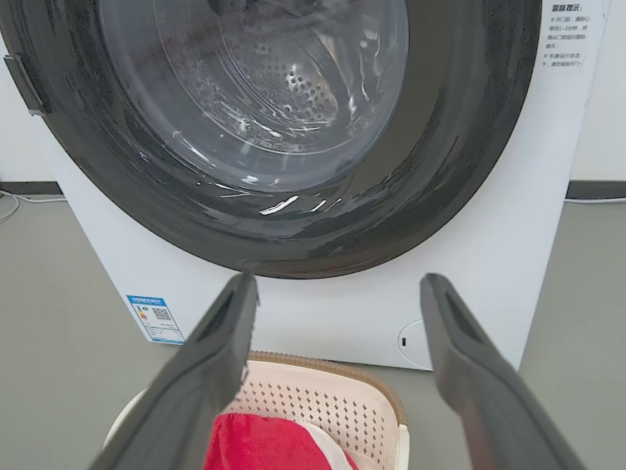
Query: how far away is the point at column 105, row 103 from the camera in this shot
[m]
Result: About 0.455 m from the camera.
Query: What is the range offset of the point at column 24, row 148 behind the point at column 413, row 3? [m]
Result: The point at column 24, row 148 is 1.055 m farther back.
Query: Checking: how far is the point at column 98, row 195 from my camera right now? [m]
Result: 0.552 m.
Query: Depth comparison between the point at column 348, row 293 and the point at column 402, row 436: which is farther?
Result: The point at column 348, row 293, I'd say.
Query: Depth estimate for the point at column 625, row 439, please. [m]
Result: It's 0.510 m away.
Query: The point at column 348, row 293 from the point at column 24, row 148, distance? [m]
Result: It comes to 1.344 m.
